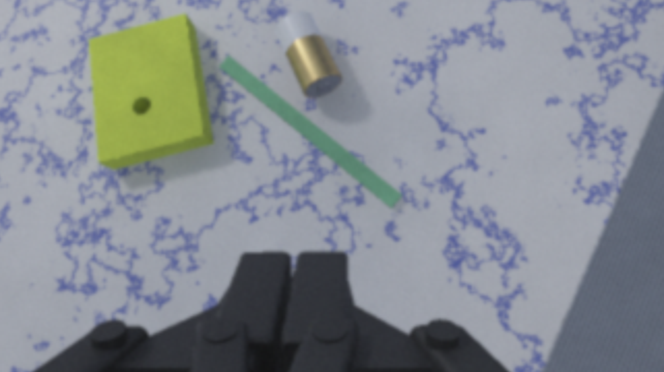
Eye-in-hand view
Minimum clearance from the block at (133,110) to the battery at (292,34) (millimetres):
69
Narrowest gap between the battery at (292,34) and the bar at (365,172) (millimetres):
13
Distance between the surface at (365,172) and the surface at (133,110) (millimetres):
189
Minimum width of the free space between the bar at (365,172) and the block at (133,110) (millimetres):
15
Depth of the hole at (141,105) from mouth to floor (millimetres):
17
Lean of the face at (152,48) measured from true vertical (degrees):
90
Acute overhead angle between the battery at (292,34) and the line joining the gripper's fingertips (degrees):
66
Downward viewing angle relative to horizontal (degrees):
75
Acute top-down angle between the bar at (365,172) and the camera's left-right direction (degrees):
41
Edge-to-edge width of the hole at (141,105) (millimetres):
15
